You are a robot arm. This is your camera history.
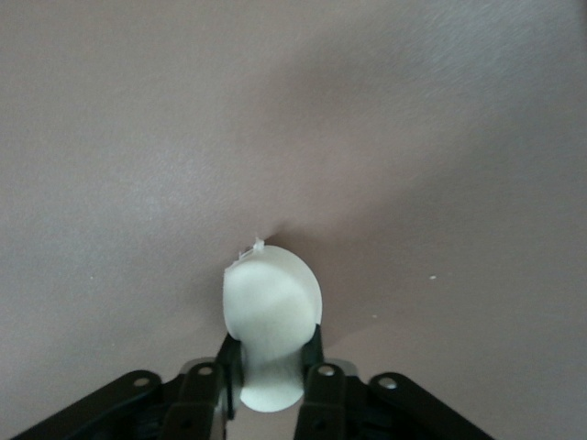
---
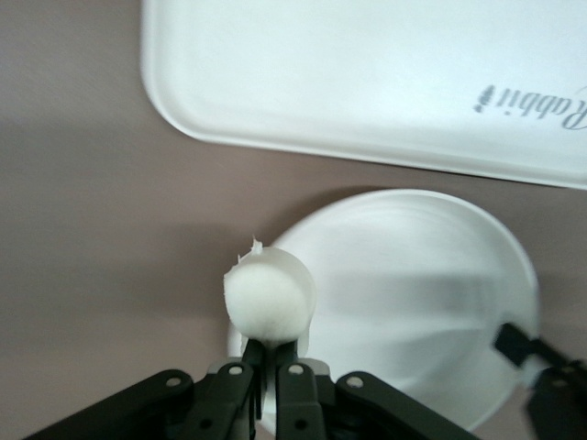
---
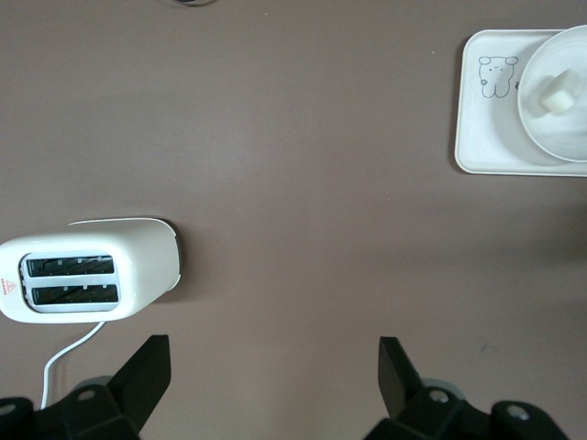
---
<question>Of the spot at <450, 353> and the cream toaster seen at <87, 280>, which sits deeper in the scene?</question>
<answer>The farther one is the spot at <450, 353>.</answer>
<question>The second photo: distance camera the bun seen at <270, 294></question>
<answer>It's about 13.4 centimetres away.</answer>
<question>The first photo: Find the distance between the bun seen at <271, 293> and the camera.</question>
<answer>Somewhere near 13.9 centimetres.</answer>
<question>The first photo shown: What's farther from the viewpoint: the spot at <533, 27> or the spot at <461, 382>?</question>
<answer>The spot at <461, 382> is the more distant one.</answer>
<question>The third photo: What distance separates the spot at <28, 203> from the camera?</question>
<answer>About 65.4 centimetres from the camera.</answer>
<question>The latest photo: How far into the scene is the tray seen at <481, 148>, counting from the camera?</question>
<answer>The tray seen at <481, 148> sits about 58.2 centimetres away.</answer>
